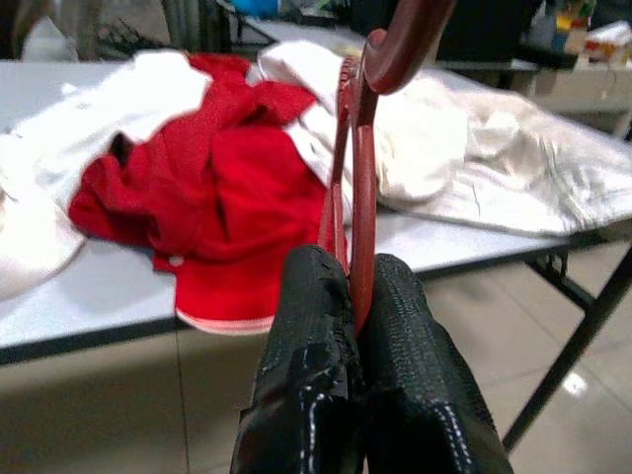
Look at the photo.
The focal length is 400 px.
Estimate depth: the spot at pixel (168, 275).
Looks like 28 centimeters.

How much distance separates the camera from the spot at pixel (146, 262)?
28 centimeters from the camera.

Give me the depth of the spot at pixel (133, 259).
That's 29 centimeters.

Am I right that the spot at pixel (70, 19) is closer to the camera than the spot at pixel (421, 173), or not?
nope

